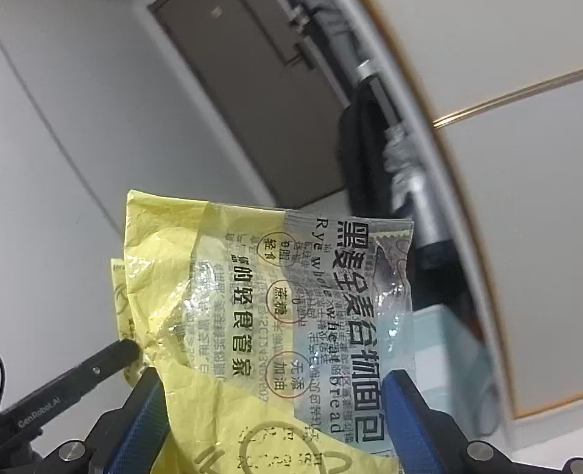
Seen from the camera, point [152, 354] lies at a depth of 0.3 feet.
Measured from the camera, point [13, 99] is 4.0 feet away.
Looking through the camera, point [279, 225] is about 0.4 feet away.
